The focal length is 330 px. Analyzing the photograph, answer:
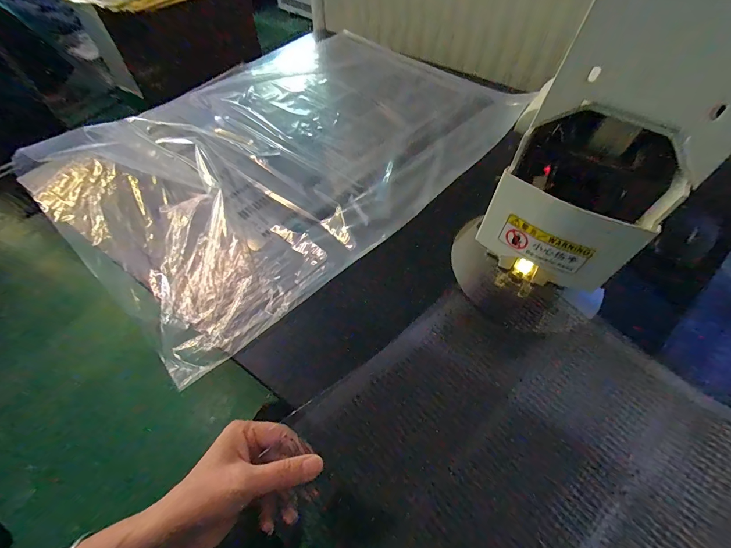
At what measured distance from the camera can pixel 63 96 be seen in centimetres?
179.8

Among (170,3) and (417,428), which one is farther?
(170,3)

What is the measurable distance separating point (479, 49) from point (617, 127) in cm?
65.5

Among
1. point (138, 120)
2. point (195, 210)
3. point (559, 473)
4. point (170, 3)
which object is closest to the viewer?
point (559, 473)

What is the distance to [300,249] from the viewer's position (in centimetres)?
40.8

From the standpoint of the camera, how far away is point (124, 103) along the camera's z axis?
7.298ft

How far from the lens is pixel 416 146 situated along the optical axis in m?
0.530

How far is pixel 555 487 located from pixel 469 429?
77mm

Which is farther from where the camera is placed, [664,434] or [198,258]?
[198,258]

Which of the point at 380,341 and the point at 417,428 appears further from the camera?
the point at 380,341

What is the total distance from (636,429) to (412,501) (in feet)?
0.697

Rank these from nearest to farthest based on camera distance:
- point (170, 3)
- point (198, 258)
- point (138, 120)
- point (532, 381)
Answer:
point (532, 381), point (198, 258), point (138, 120), point (170, 3)

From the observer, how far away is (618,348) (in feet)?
1.120

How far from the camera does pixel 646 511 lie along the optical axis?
0.263 m

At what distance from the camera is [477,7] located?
71.9 cm

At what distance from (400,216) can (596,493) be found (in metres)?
0.341

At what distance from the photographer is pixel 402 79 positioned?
65.3 centimetres

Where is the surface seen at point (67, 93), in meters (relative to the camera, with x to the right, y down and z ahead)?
(-1.682, -1.019, 1.853)

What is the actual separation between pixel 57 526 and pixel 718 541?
1.828ft

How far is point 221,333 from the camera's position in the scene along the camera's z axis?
34.6 cm

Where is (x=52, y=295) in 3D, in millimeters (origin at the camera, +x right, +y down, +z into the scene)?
(-339, 23, 359)

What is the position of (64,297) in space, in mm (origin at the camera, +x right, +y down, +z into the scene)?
(-330, 26, 364)

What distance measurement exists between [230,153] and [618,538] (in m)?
0.611
